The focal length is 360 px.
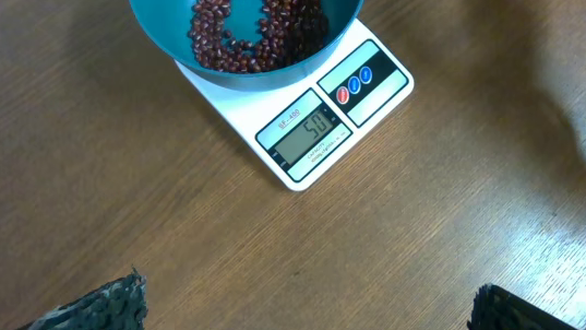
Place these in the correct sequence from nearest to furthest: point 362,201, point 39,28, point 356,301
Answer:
point 356,301, point 362,201, point 39,28

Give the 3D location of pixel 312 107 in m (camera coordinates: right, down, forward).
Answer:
(0.018, -0.050, 0.315)

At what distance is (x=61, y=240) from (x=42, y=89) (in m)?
0.148

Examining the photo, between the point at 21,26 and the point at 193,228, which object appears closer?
the point at 193,228

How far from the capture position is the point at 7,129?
0.344 meters

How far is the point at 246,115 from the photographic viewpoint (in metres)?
0.313

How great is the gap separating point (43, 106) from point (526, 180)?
0.457 meters

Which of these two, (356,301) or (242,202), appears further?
(242,202)

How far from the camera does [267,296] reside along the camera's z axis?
29.6cm

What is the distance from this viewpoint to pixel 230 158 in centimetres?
32.7

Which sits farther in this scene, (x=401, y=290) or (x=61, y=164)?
(x=61, y=164)

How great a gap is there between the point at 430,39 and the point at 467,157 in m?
0.124

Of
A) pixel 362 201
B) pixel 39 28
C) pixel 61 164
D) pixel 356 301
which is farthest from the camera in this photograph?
pixel 39 28

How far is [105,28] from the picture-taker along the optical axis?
0.366 metres

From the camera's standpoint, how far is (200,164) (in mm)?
327

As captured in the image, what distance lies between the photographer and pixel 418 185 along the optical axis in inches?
12.36

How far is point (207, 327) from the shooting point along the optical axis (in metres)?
0.292

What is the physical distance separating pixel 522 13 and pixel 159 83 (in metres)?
0.371

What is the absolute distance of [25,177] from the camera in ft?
1.087

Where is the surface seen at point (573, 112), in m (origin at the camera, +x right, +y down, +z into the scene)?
(0.271, -0.051, 0.325)

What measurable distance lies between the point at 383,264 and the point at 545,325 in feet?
0.782

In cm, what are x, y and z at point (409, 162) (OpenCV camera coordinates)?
(10.7, -0.2, 31.9)

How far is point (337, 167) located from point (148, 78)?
0.200 m
